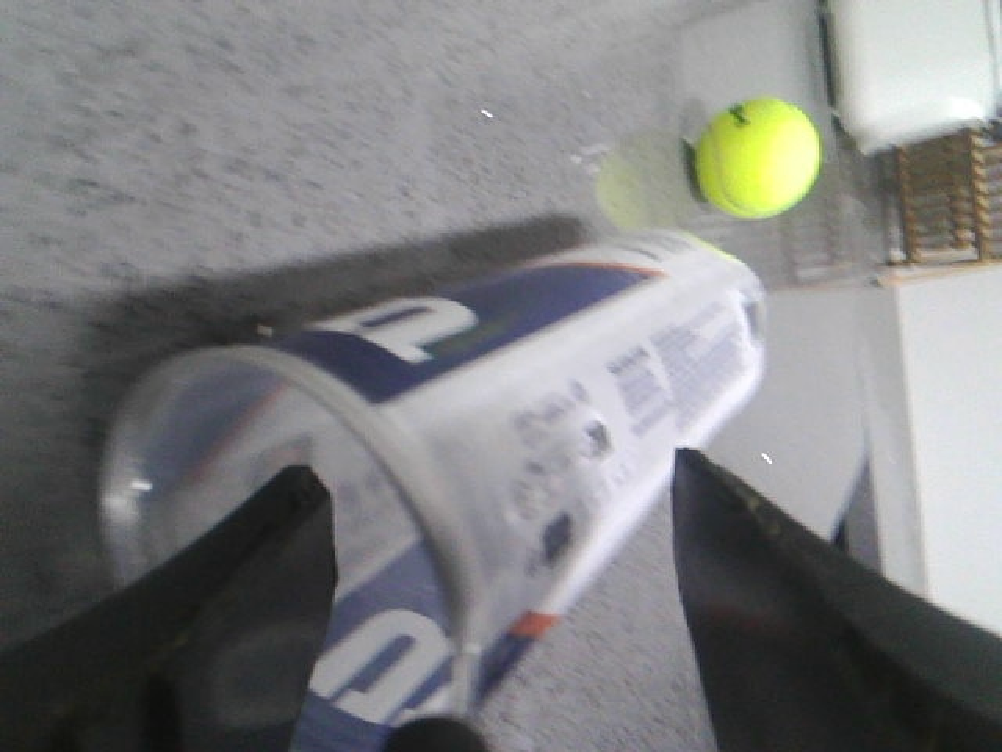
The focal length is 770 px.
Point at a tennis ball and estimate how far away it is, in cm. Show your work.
Pixel: (760, 148)
Endpoints: (695, 159), (819, 159)
Apparent size = 819 - 695 = 124 px
True size ~ 6.1 cm
Distance from the camera = focal length * true size / apparent size = 770 * 6.1 / 124 = 37.9 cm
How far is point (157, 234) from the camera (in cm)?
13.9
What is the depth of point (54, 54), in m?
0.126
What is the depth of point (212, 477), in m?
0.145
